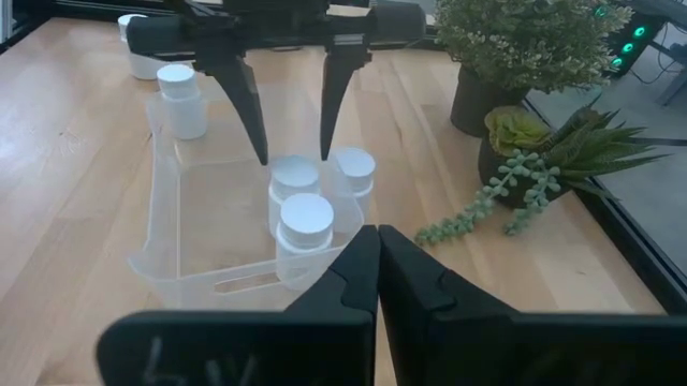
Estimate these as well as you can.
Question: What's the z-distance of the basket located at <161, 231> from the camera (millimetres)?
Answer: about 294 millimetres

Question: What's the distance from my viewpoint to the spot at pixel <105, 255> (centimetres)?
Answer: about 27.3 centimetres

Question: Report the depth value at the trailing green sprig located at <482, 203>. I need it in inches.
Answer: about 13.2 inches

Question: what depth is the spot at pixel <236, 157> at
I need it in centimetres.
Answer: about 37.1 centimetres

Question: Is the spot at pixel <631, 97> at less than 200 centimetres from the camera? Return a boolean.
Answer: false

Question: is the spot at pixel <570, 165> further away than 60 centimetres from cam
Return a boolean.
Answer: false

